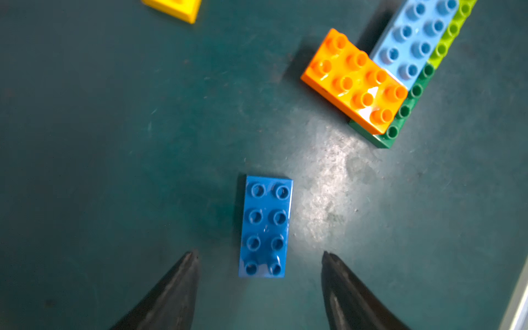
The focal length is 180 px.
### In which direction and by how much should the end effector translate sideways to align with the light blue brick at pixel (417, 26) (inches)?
Right 4.0 in.

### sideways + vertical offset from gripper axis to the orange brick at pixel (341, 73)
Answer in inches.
Right 2.0 in / up 3.2 in.

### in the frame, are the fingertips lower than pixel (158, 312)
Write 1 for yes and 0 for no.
0.

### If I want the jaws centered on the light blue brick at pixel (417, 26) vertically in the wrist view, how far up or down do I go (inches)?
Up 4.2 in.

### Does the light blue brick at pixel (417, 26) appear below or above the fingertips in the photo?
Above.

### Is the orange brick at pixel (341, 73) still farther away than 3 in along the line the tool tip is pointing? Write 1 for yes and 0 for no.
0

